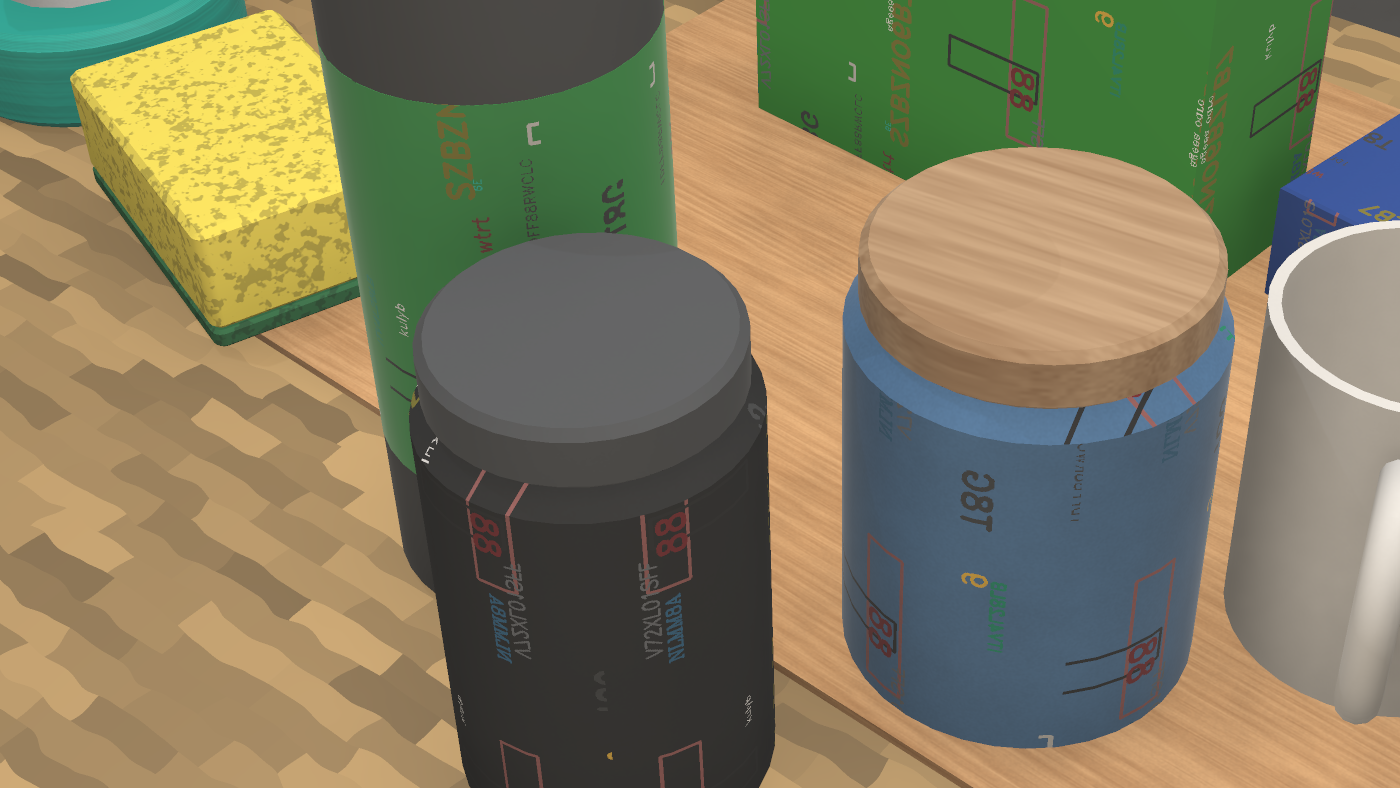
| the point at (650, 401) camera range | 43 cm |
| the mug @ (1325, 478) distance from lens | 49 cm |
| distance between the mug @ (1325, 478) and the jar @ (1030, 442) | 8 cm |
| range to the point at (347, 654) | 56 cm |
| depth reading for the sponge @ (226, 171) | 65 cm |
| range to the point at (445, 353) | 44 cm |
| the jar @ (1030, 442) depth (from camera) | 45 cm |
